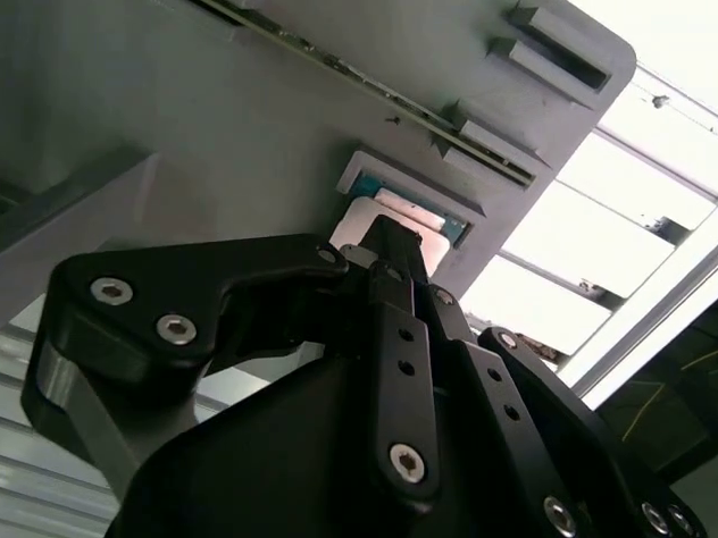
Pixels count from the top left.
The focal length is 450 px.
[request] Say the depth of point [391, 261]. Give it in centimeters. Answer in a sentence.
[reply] Point [391, 261] has a depth from the camera of 14.1 cm.
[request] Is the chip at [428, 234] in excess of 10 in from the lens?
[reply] no
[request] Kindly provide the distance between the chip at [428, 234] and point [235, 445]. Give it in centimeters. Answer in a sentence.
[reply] The Euclidean distance from the chip at [428, 234] to point [235, 445] measures 12.6 cm.
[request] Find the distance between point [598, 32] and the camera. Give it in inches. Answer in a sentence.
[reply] Along the camera's viewing axis, point [598, 32] is 5.8 in out.
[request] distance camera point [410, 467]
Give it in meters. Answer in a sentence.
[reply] In this image, the depth of point [410, 467] is roughly 0.064 m.
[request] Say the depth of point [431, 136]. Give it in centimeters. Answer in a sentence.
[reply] The range from the camera to point [431, 136] is 16.9 cm.
